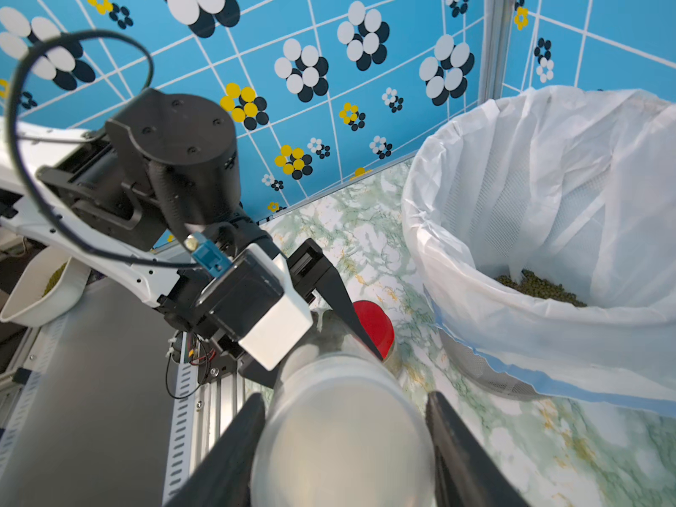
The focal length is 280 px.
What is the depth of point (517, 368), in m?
0.23
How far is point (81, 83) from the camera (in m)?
0.51
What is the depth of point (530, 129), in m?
0.30
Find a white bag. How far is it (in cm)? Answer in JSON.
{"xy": [570, 183], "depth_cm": 31.0}
